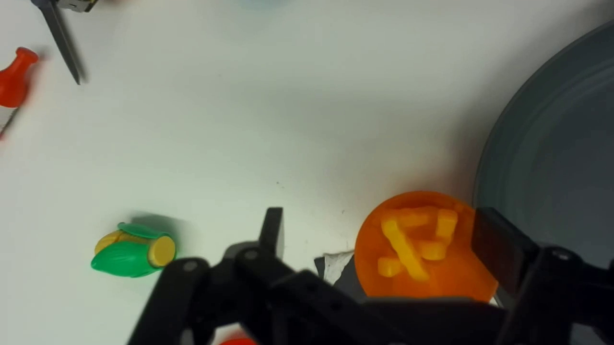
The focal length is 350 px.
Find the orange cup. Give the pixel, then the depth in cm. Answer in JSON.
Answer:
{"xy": [452, 276], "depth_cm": 19.8}

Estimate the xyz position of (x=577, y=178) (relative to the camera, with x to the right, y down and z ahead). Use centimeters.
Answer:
(18.4, 0.3, 24.1)

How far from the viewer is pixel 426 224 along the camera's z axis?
0.694 ft

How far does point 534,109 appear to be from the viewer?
0.236 m

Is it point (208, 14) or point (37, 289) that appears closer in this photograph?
point (208, 14)

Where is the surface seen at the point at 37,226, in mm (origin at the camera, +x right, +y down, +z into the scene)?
(-284, 56, 370)

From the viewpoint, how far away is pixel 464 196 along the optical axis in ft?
0.863

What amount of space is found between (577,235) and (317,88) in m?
0.215

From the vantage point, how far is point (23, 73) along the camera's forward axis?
1.149ft

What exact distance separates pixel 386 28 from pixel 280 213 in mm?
196

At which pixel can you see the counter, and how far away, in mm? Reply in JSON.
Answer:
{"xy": [215, 125], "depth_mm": 309}

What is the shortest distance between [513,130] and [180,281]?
0.233 m

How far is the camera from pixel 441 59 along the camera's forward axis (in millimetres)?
262

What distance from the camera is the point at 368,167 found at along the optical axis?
0.278 meters

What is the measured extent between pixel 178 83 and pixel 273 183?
126 millimetres

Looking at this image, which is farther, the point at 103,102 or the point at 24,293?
the point at 24,293

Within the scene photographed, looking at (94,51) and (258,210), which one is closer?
(258,210)

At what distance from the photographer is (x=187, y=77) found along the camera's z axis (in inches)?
12.40

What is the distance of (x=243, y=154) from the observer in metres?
0.304

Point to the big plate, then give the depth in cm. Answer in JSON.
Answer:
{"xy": [571, 148], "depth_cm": 24.0}
